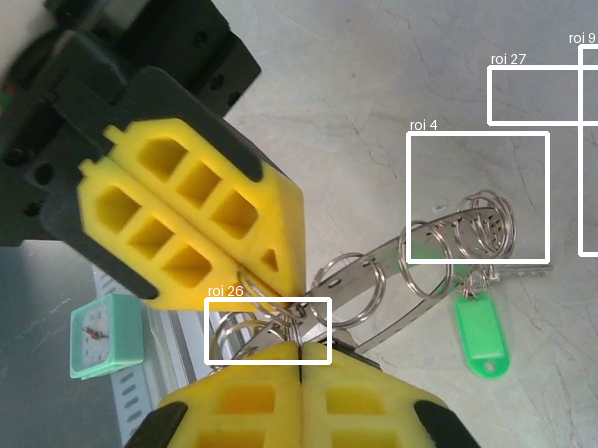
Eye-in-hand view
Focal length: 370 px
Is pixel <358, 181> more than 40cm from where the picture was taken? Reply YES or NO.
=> NO
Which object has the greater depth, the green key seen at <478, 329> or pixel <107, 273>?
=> the green key seen at <478, 329>
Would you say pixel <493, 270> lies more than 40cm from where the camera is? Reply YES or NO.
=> NO
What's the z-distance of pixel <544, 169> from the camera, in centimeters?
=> 21.9cm
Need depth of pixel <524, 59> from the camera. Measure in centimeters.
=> 24.3cm
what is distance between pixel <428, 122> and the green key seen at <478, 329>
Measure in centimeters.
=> 14.4cm
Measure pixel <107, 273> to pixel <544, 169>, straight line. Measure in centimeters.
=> 23.9cm
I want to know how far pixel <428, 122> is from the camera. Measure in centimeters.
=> 26.2cm
